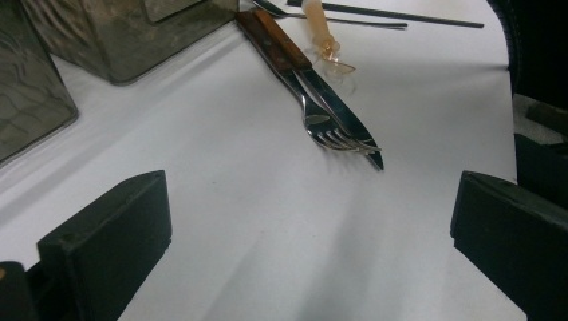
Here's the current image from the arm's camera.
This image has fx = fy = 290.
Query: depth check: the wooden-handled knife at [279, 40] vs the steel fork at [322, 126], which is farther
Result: wooden-handled knife
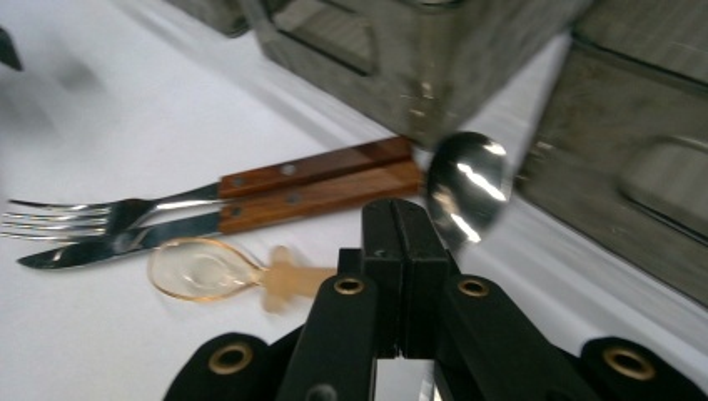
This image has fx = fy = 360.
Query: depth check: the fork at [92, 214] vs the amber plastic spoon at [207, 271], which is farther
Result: fork
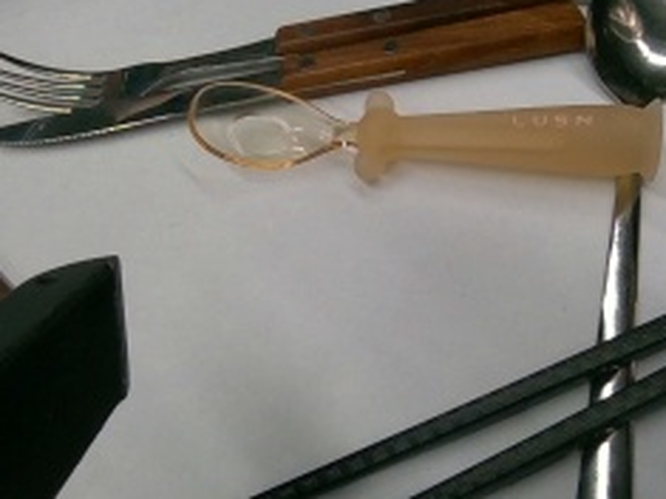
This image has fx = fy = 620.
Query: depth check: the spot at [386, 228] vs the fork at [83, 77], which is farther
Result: fork at [83, 77]
